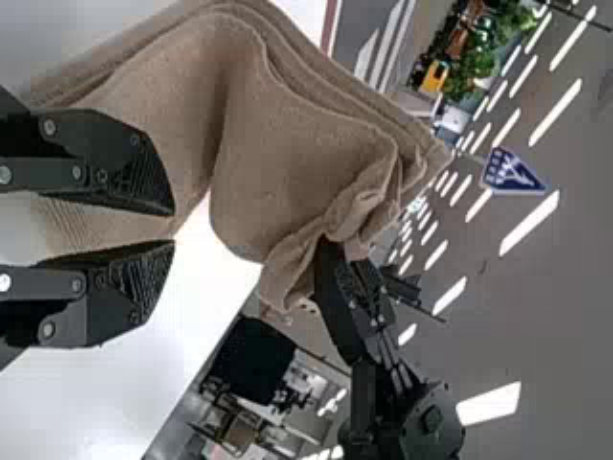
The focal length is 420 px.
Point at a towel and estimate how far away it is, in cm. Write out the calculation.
Location: (278, 137)
Edge pixels: (76, 59), (313, 248)
Apparent size = √((313 − 76)² + (248 − 59)²) = 303 px
Actual size ≈ 18.0 cm
Depth = focal length × actual size ÷ apparent size = 420 × 18.0 ÷ 303 = 25.0 cm
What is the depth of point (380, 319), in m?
0.31
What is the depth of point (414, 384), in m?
0.31
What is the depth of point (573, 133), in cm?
516.6
